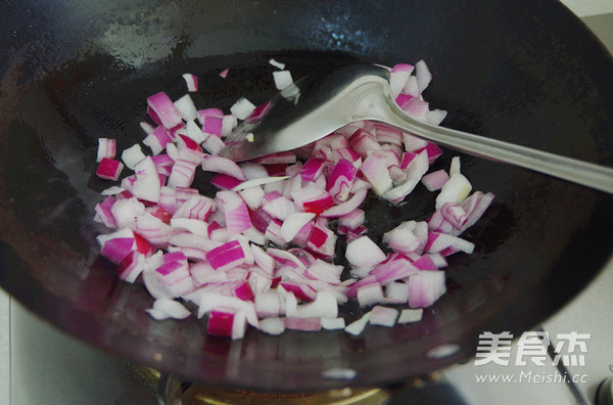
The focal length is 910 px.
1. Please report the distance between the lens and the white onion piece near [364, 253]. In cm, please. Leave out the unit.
46.5
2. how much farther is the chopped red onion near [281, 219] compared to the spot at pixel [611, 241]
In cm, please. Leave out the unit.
7.9
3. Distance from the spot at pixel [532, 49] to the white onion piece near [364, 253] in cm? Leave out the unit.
14.5
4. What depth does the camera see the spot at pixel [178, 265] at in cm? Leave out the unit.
44.9
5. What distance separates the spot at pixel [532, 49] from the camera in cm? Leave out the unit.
49.1
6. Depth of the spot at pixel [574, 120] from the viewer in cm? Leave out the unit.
45.9
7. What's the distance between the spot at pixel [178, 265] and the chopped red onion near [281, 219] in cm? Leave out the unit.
6.4
